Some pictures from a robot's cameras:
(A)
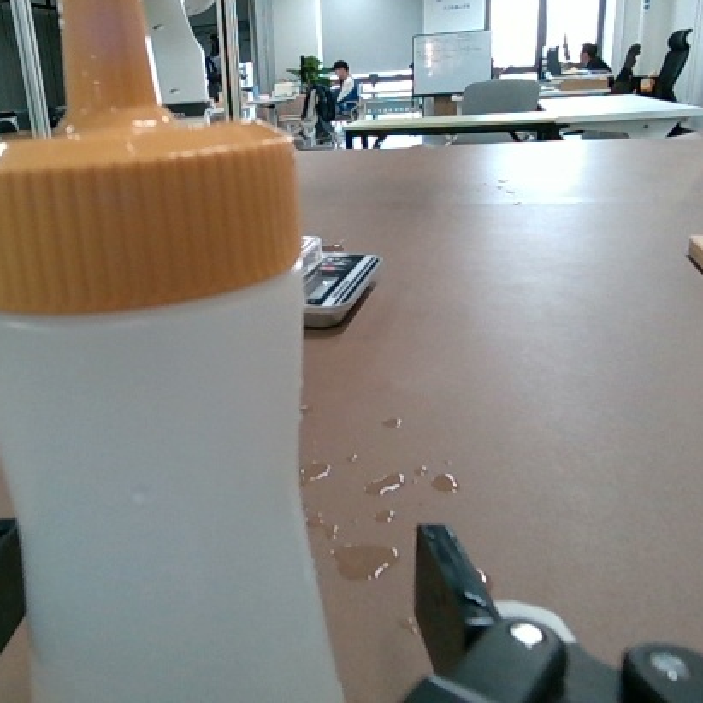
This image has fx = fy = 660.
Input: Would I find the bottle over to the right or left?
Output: left
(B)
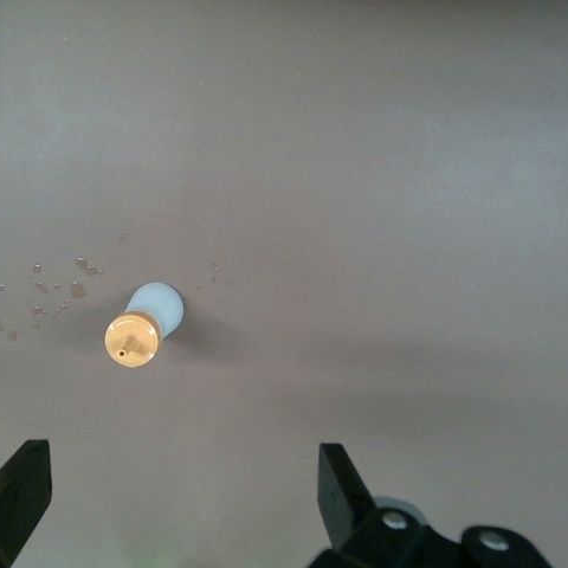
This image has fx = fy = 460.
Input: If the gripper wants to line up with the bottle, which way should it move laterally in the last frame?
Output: left
